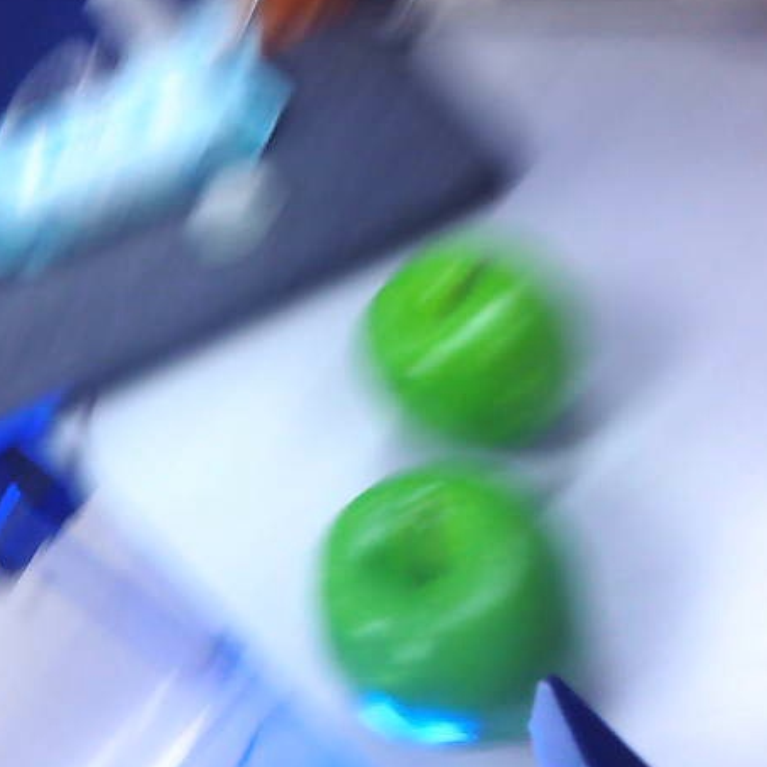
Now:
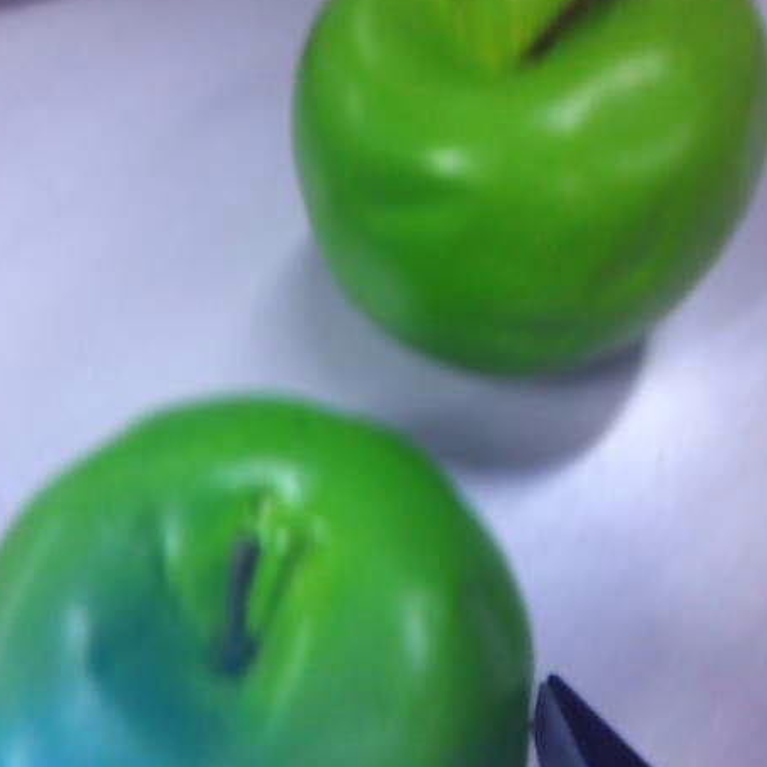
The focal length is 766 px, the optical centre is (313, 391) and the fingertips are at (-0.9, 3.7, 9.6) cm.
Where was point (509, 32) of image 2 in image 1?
[431, 307]
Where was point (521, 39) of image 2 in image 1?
[435, 309]
